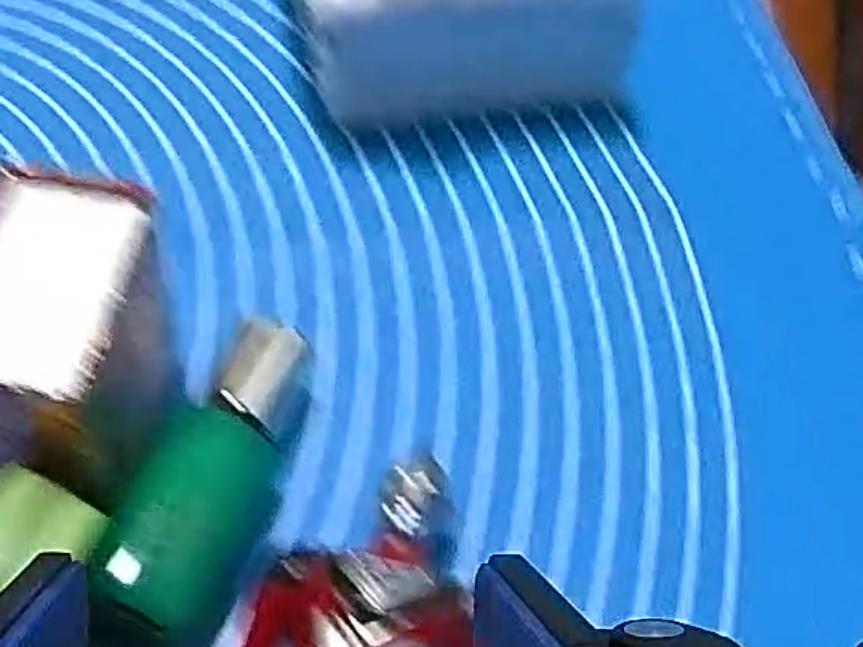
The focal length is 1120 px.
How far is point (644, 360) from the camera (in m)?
0.265
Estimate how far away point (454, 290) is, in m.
0.279
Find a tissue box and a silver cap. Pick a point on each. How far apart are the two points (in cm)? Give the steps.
Tissue box: pixel (515, 12), depth ≈ 28.7 cm
Silver cap: pixel (268, 369), depth ≈ 24.1 cm
Offset across the image ≈ 11.3 cm
Depth offset = 28.7 - 24.1 = 4.6 cm
Total distance = sqrt(offset across the image^2 + depth offset^2) = sqrt(11.3^2 + 4.6^2) = 12.2 cm
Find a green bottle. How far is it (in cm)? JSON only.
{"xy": [200, 504], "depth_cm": 21.8}
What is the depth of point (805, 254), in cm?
28.6
